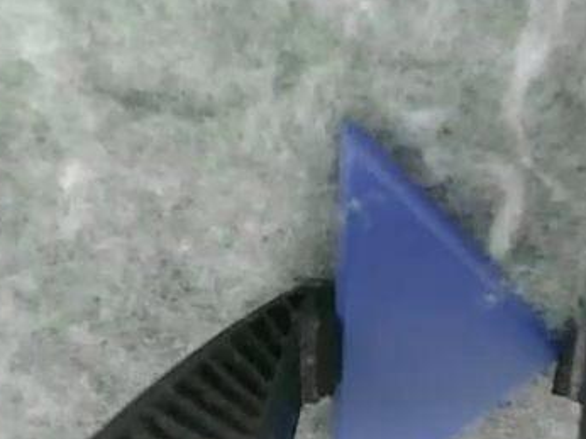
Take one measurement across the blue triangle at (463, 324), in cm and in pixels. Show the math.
Physical size: about 3.0 cm
Endpoints: (343, 321), (544, 326)
Size in the image = sqrt((544 - 343)^2 + (326 - 321)^2) = 201 px
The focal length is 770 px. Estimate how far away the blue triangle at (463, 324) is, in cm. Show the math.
Depth = focal length * physical size / size in the image = 770 * 3.0 / 201 = 11.5 cm
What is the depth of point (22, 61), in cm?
10.4
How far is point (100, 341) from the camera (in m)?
0.120
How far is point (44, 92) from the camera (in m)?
0.106
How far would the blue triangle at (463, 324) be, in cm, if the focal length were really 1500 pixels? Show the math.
Depth = focal length * physical size / size in the image = 1500 * 3.0 / 201 = 22.4 cm
